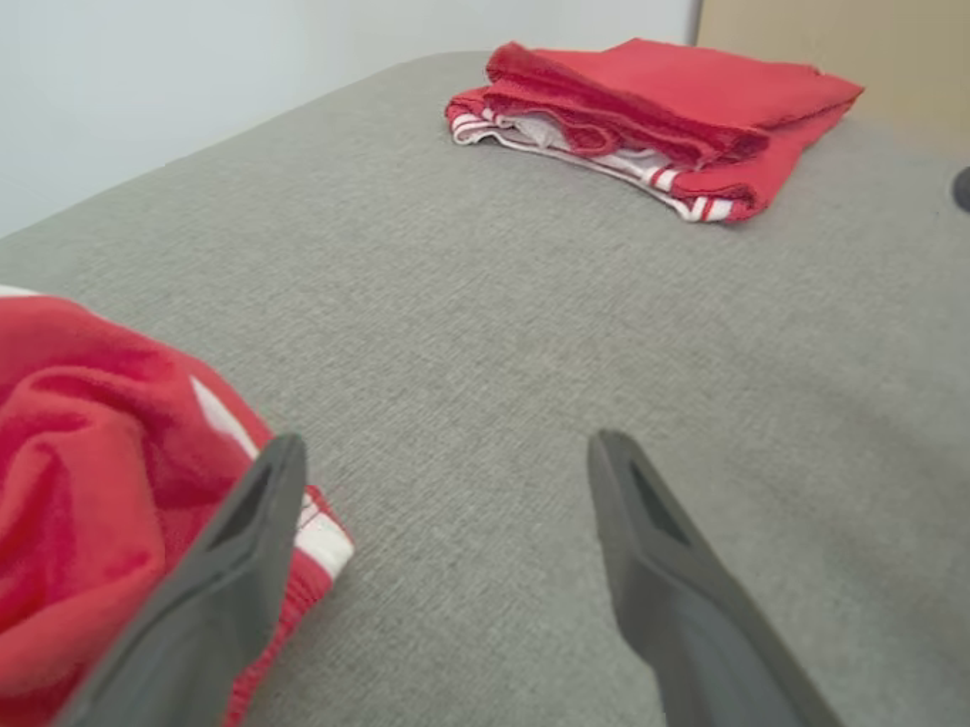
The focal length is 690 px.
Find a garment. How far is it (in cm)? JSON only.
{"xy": [687, 118], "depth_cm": 31.6}
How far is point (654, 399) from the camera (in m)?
0.236
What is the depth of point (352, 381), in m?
0.236
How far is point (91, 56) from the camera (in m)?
0.501
